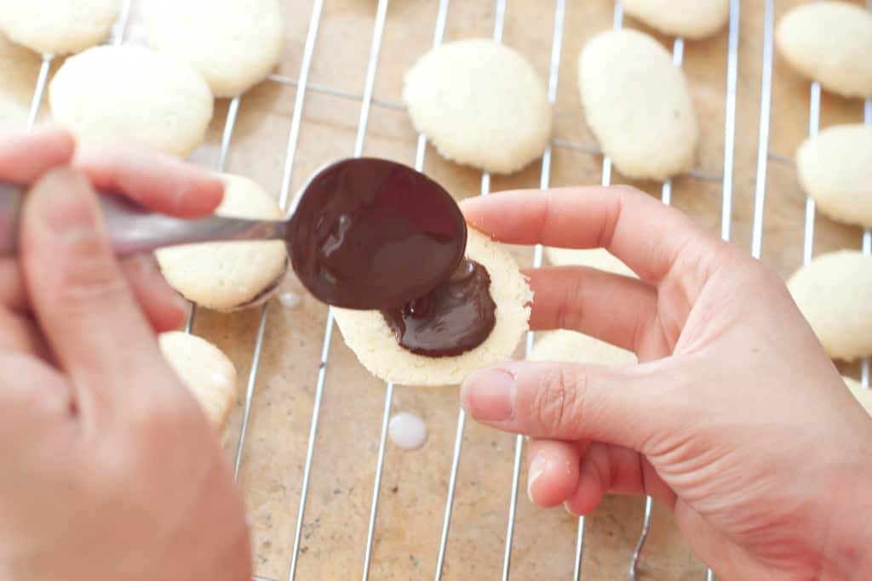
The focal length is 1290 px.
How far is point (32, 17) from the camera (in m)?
0.365
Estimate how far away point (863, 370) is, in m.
0.374
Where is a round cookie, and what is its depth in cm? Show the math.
Pixel: (446, 367)
Opposite edges: (363, 364), (530, 291)
Apparent size = √((530 − 363)² + (364 − 291)²) = 182 px
Actual size ≈ 4.4 cm
Depth = focal length × actual size ÷ apparent size = 1290 × 4.4 ÷ 182 = 31.2 cm
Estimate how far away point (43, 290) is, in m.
0.207
